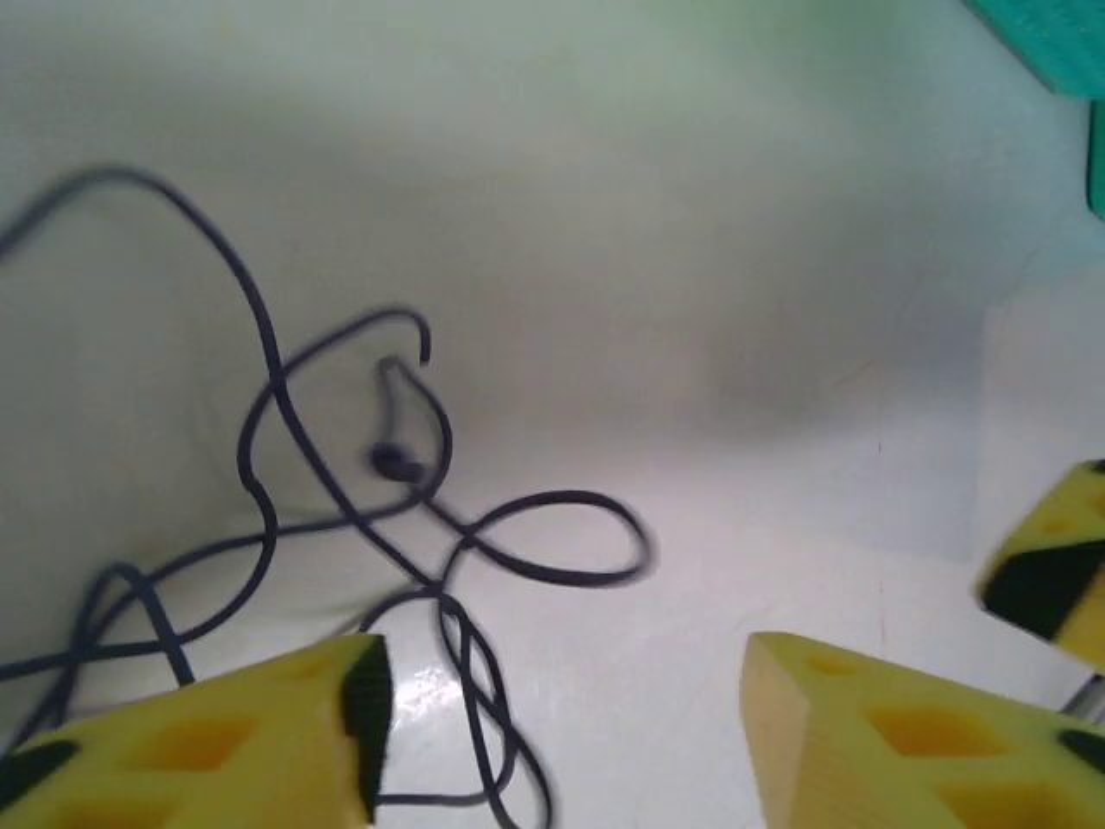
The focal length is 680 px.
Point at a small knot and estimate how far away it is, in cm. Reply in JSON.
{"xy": [392, 461], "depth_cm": 12.6}
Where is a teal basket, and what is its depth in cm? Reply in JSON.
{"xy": [1057, 35], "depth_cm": 30.3}
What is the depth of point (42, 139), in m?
0.090
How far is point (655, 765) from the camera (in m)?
0.180
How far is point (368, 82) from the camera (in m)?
0.119
